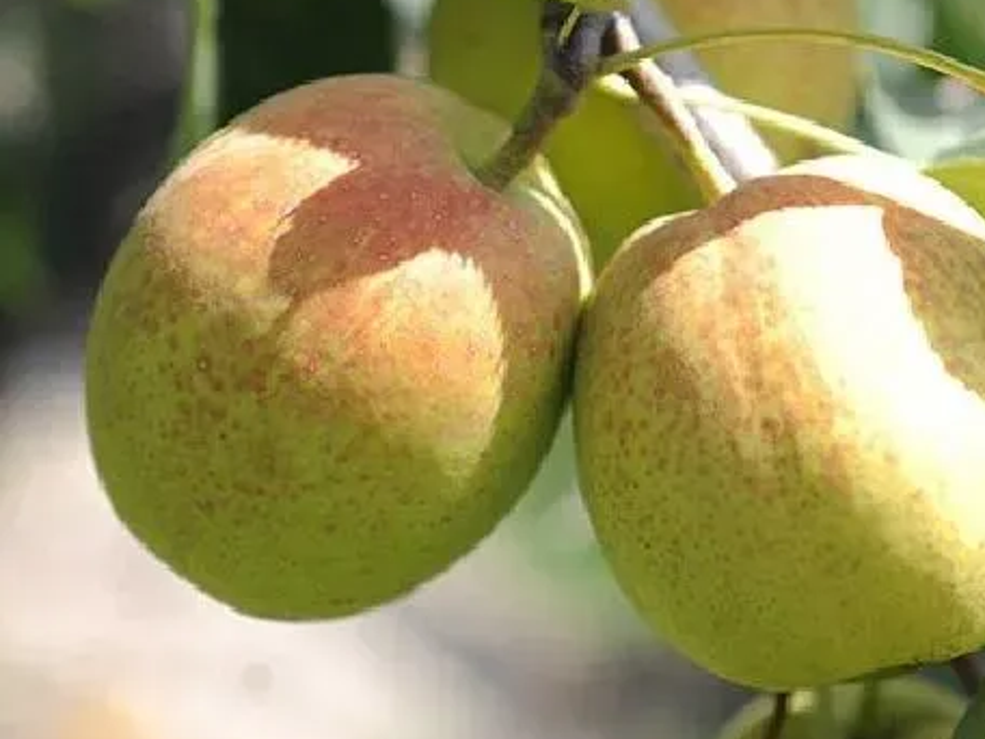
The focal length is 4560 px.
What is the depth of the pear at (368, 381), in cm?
58.8
